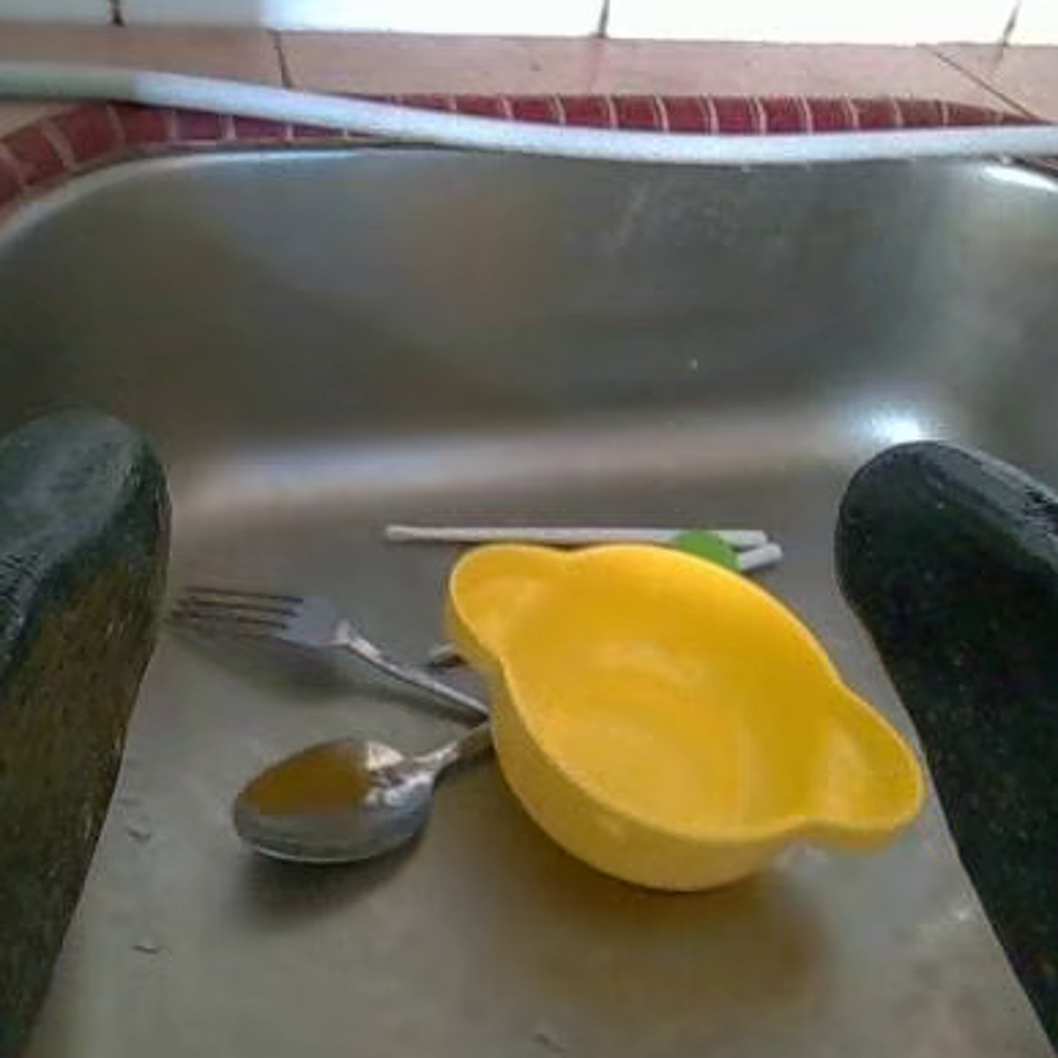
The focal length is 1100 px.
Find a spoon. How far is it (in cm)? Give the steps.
Position in the image: (337, 791)
Opposite edges: (356, 740), (370, 859)
Size in the image = sqrt((370 - 356)**2 + (859 - 740)**2) = 120 px
Actual size ~ 3.5 cm
Depth = focal length * actual size / size in the image = 1100 * 3.5 / 120 = 32.1 cm
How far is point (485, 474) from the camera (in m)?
0.434
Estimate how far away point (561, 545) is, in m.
0.425
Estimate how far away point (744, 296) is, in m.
0.423
